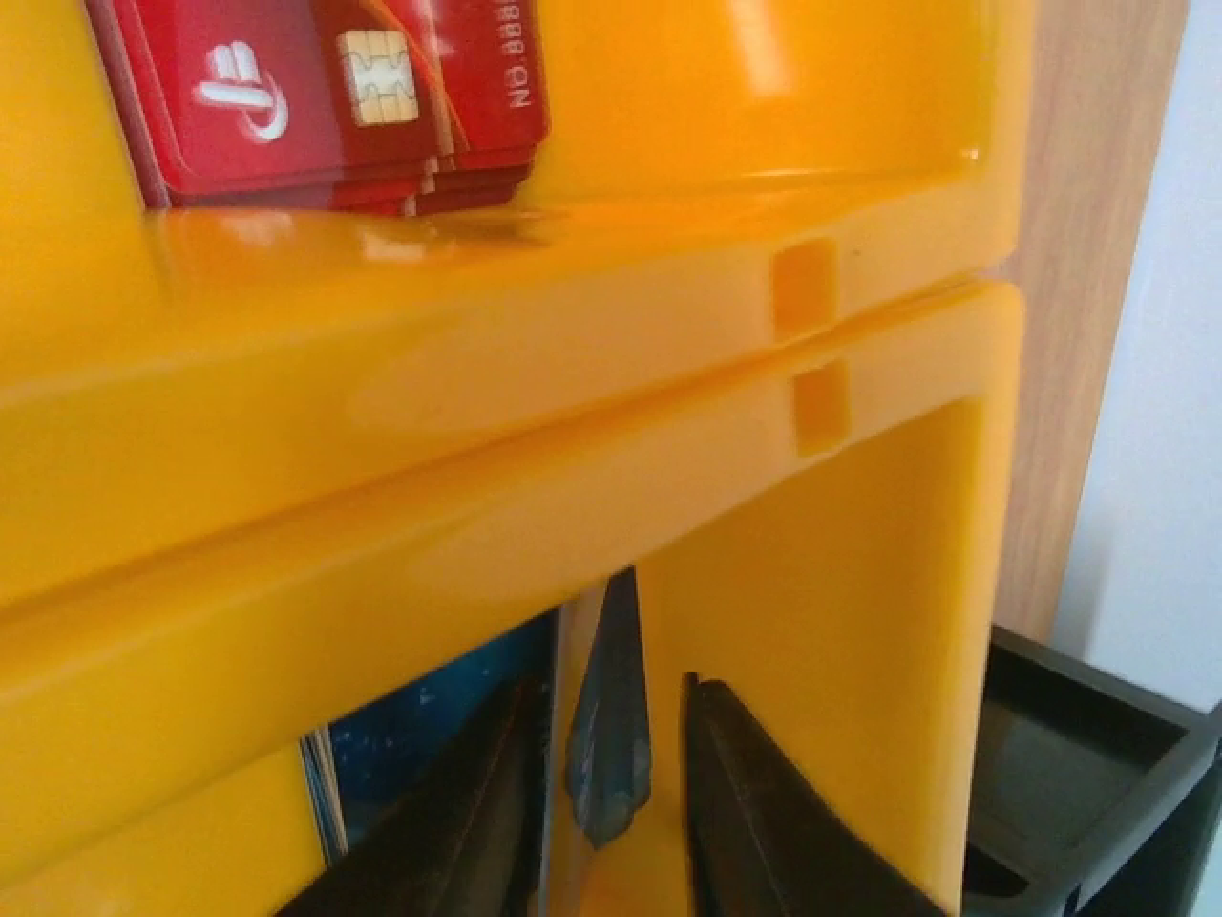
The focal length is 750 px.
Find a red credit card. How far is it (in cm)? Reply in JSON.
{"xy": [308, 94], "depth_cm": 9.2}
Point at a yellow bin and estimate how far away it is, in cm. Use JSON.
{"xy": [316, 447], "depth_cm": 3.6}
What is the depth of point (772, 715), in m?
0.105
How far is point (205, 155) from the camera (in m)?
0.087
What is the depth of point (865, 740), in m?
0.097
